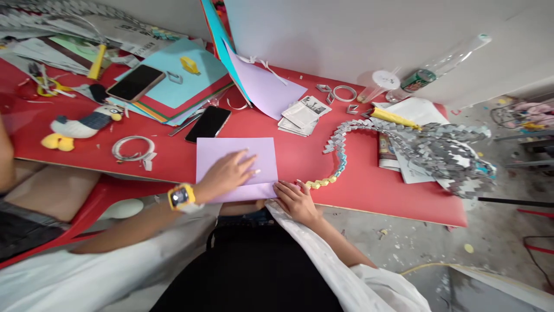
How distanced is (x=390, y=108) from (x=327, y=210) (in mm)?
921

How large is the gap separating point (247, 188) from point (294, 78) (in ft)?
1.722

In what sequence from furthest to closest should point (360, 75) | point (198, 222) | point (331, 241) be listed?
point (360, 75), point (198, 222), point (331, 241)

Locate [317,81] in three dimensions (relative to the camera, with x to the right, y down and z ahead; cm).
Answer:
(13.9, -37.3, 50.3)

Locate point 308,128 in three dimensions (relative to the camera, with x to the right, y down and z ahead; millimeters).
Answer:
(91, -122, 433)

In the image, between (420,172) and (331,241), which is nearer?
(331,241)

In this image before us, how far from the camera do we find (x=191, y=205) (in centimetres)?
22.5

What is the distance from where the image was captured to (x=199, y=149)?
0.366m

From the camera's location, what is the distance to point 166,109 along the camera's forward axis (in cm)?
39.2

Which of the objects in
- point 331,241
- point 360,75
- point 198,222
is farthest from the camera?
point 360,75

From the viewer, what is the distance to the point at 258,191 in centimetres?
33.1

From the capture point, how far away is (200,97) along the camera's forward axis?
41.6 centimetres

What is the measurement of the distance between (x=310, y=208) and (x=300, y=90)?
500mm

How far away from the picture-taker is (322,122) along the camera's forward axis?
17.57 inches

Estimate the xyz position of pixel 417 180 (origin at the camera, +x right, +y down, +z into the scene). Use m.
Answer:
(0.434, 0.096, 0.428)

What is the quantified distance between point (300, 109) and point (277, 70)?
0.232m

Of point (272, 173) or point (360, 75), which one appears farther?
point (360, 75)

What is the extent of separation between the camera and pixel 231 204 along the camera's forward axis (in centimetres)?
45.4

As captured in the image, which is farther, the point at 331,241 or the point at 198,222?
the point at 198,222

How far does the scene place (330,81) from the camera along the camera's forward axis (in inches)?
20.09

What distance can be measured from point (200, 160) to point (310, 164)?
312 mm

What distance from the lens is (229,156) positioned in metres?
0.289

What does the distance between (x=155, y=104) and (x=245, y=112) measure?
0.849ft
